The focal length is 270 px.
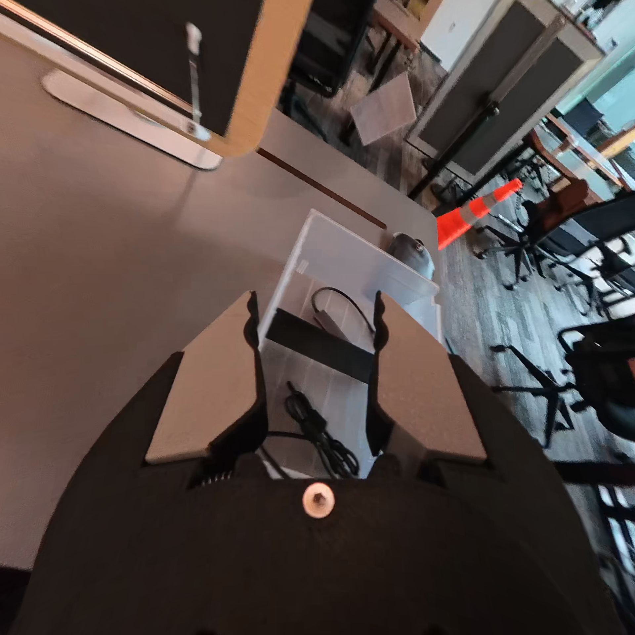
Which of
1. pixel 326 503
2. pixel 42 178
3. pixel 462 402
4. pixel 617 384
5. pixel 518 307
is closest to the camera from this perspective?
pixel 326 503

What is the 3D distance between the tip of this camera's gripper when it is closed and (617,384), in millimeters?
1841

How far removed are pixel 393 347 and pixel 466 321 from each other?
2081mm

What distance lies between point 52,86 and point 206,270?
12.77 inches

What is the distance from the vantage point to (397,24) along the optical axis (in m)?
1.60

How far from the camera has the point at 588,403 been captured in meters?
1.42

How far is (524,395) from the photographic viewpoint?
1.82 metres

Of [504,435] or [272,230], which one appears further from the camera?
[272,230]

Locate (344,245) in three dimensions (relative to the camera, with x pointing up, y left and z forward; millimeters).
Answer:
(99, -37, 365)

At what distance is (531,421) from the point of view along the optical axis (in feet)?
5.68

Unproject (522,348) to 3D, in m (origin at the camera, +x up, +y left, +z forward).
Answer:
(-0.239, -1.605, 2.084)

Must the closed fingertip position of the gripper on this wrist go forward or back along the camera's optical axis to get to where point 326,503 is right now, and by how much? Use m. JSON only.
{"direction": "back", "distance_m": 0.101}

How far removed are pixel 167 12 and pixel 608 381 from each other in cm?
197.2

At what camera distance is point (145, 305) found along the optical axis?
0.30 m

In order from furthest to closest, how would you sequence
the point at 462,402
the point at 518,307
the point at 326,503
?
the point at 518,307 > the point at 462,402 > the point at 326,503

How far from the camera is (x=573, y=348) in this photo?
1515 millimetres

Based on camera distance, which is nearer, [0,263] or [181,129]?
[0,263]

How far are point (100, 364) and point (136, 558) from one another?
11.10 inches

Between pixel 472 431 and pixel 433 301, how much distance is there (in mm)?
341

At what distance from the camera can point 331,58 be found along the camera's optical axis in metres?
1.47

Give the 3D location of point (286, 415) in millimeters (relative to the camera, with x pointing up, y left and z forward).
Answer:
(-115, 36, 314)

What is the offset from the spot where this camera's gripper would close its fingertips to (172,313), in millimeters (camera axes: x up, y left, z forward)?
(-9, 167, 155)

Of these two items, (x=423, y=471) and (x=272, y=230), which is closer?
(x=423, y=471)

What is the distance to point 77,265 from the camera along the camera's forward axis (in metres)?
0.29

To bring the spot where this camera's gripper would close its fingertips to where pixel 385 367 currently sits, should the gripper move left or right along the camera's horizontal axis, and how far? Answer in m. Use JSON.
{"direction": "right", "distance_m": 0.022}

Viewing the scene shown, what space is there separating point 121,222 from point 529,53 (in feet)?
2.72

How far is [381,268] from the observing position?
0.38 metres
